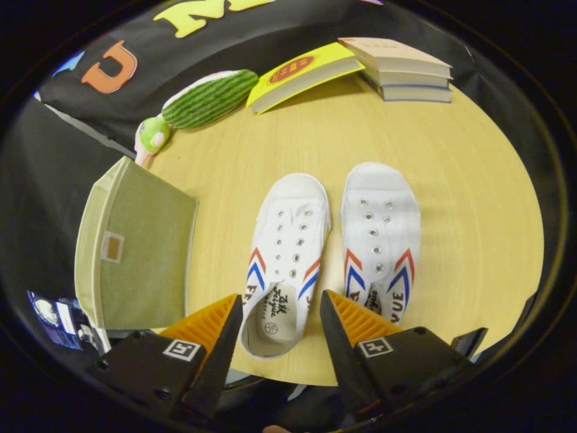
Q: the depth at the surface at (419,153)?
A: 23.7 centimetres
Q: Give me the range from the camera to the surface at (339,286).
A: 21.0 centimetres
Q: Determine the distance from the surface at (196,268) to the surface at (240,127).
A: 35.6 centimetres
Q: Distance of the surface at (294,189) from the lens?
A: 24.9 centimetres
Q: Estimate how far the surface at (419,153) lies from the surface at (418,121) in the physical scene.
A: 10.2 centimetres
Q: The surface at (240,127) or the surface at (418,121), which one's closer?
A: The surface at (418,121)
Q: How far off is the surface at (294,189) from the surface at (339,286)?
A: 15.0 centimetres
